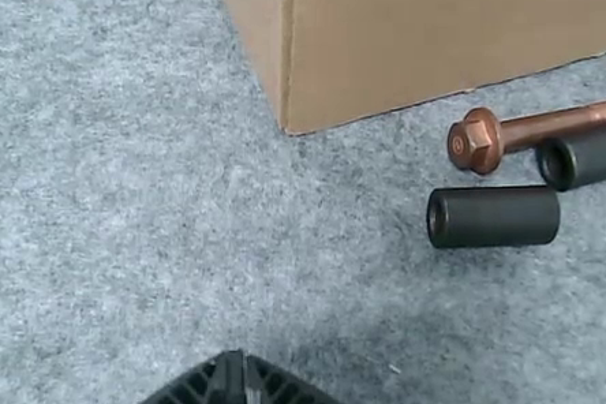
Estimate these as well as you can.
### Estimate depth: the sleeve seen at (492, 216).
18 cm

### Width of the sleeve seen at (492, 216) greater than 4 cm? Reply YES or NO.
NO

